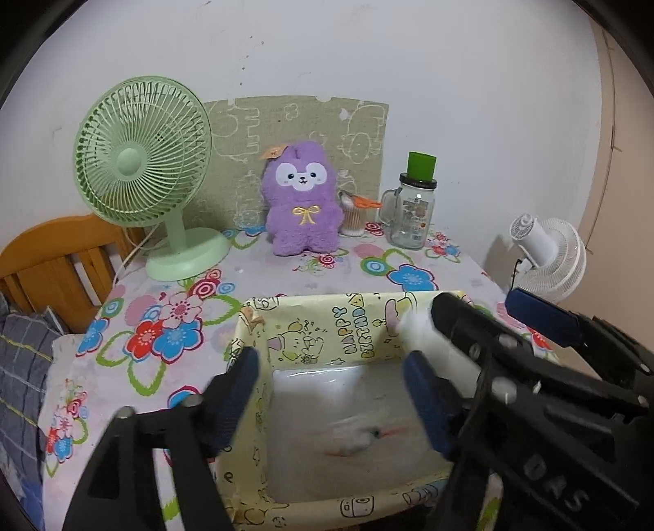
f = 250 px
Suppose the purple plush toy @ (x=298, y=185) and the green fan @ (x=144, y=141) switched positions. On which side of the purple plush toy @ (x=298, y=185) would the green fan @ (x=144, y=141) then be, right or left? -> right
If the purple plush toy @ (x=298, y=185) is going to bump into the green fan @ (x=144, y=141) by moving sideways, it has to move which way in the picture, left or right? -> left
